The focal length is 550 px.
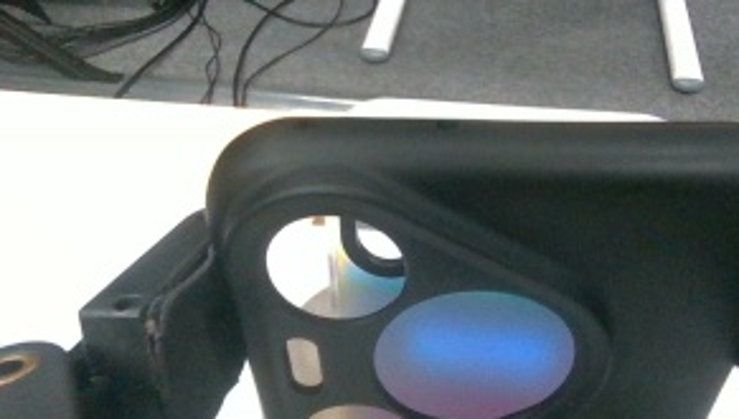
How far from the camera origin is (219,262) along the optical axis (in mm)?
79

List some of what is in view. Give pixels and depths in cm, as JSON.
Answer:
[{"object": "phone case", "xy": [501, 316], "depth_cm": 7.5}]

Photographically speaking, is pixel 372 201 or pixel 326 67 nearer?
pixel 372 201

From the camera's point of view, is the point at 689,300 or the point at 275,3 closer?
the point at 689,300

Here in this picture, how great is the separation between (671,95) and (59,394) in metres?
1.420

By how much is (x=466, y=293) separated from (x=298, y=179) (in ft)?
0.087

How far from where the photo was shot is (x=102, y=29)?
1445 millimetres

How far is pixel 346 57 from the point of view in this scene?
138.9 cm

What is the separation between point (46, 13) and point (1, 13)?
184 millimetres

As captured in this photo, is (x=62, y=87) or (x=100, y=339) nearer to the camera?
(x=100, y=339)

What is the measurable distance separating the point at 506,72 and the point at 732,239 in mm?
1329

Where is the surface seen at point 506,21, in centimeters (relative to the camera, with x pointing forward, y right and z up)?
(144.5, 37.0, 50.6)

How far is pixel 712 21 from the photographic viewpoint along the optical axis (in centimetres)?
139.4

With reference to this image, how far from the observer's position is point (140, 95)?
53.25 inches

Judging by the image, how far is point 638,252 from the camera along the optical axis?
0.225 feet

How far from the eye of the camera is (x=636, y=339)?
2.95 inches

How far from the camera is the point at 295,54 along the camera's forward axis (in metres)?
1.405

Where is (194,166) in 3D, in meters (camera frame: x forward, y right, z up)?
(0.325, -0.098, 0.025)
